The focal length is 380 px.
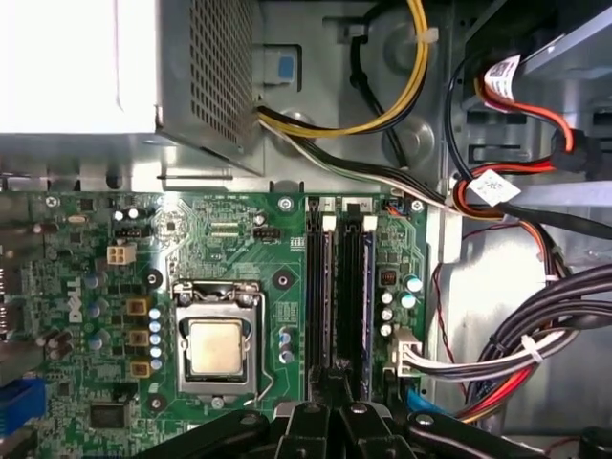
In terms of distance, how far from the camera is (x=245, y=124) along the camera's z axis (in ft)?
0.528

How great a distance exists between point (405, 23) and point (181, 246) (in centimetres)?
18.0

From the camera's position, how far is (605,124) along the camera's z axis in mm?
211

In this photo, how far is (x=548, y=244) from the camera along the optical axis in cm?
18.0

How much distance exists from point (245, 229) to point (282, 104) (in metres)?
0.076

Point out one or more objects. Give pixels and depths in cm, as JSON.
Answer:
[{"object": "green motherboard", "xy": [221, 240], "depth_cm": 21.6}]

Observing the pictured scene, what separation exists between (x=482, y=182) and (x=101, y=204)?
0.645 ft

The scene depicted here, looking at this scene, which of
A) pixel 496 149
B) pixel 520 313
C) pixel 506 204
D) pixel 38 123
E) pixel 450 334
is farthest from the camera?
pixel 450 334

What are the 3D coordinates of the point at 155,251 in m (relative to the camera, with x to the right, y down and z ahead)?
(-0.086, 0.009, 0.217)

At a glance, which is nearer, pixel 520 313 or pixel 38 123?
pixel 38 123

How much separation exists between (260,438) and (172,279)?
14.2cm

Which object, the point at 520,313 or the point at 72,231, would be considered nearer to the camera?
the point at 520,313

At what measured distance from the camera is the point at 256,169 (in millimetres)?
193

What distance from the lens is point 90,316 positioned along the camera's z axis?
0.711 ft

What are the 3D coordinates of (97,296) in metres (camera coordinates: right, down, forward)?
(-0.121, 0.036, 0.220)

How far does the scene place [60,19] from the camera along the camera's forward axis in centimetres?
6.8

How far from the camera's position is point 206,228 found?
0.216 metres

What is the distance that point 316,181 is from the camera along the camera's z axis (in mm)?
221
